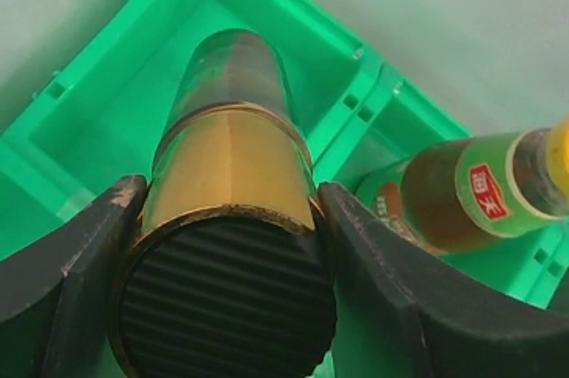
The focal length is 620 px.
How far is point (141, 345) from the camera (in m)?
0.110
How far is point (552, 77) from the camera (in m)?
0.312
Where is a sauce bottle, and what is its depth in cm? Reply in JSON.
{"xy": [465, 194], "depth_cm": 24.5}
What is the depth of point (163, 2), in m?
0.314
